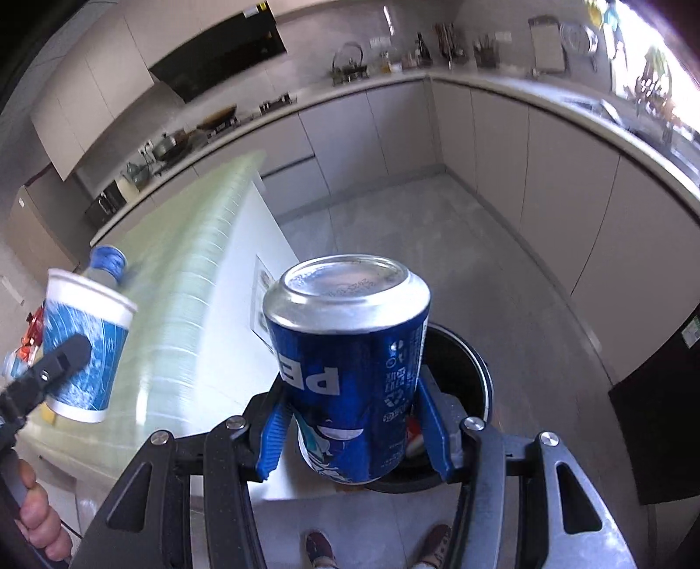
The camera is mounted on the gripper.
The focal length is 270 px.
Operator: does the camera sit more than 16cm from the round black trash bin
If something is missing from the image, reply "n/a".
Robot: Yes
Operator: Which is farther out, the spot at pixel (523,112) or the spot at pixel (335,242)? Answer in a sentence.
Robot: Looking at the spot at pixel (523,112) and the spot at pixel (335,242), the one further back is the spot at pixel (335,242).
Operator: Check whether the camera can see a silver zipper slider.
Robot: No
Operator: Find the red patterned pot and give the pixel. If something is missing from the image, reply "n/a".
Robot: n/a
